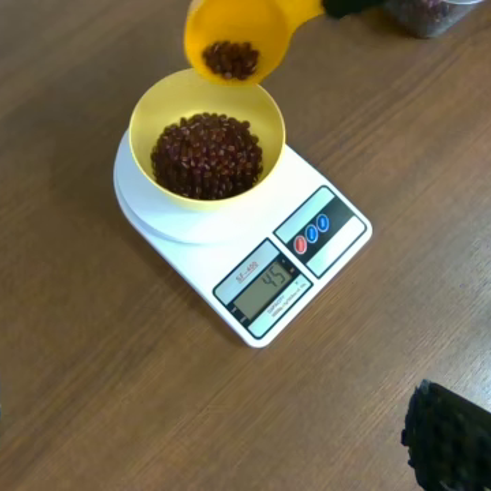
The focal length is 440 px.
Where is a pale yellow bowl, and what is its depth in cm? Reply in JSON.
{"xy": [183, 96], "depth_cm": 37.5}
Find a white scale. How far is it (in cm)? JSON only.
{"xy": [261, 251], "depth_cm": 37.4}
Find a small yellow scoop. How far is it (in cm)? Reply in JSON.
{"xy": [258, 22], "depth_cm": 26.8}
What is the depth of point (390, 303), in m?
0.384
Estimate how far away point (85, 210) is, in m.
0.410
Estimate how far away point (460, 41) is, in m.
0.482
